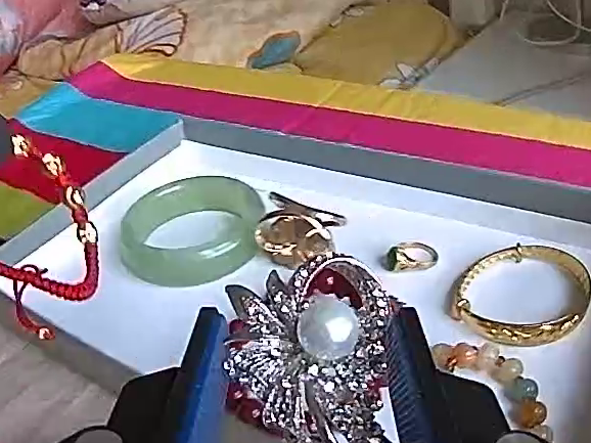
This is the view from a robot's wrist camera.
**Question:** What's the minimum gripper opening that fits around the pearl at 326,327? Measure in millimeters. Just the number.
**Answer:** 14

